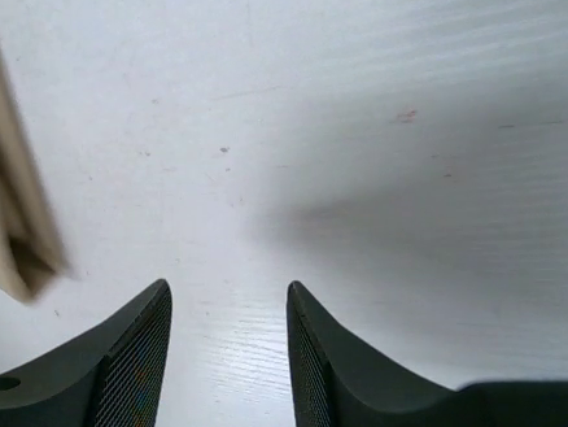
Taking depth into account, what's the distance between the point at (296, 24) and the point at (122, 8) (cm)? approx. 6.0 cm
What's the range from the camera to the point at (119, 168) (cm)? approx. 20.7 cm
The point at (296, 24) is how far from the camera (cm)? approx. 14.1 cm
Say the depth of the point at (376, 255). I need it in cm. approx. 17.7 cm
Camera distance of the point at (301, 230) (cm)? approx. 18.4 cm
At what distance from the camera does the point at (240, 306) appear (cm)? approx. 22.6 cm
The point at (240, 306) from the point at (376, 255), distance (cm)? approx. 7.7 cm
